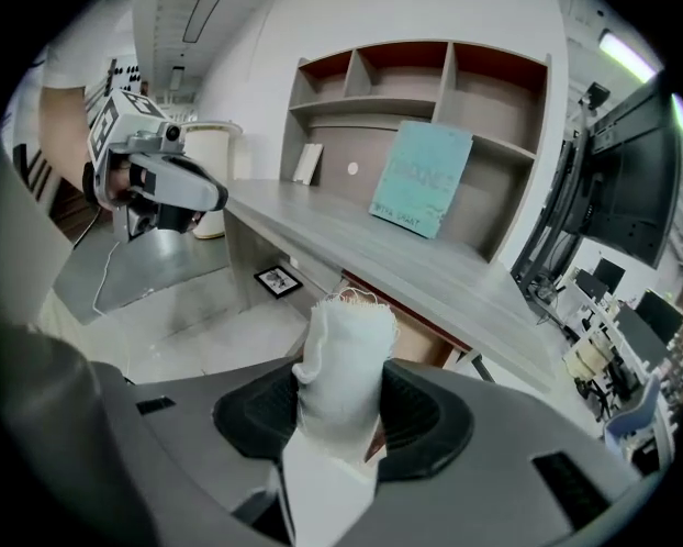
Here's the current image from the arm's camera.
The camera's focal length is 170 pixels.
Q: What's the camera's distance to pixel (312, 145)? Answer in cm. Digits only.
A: 67.0
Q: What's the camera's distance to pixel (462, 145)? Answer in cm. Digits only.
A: 24.7
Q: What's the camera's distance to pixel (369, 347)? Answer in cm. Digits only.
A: 7.4
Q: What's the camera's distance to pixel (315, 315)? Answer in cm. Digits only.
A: 8.1
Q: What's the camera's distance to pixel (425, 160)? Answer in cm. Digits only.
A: 30.3
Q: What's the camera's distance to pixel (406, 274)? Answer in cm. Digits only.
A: 19.0
